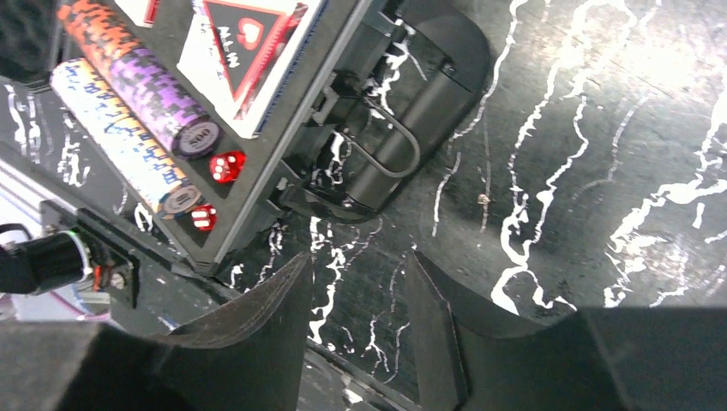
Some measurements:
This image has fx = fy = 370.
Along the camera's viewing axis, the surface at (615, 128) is 17 centimeters out.
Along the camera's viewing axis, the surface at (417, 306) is 12 centimeters out.
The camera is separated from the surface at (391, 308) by 26 centimeters.
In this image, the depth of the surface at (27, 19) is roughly 29 centimeters.
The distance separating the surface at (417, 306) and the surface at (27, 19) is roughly 37 centimeters.
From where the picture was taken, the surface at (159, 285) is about 41 centimeters away.
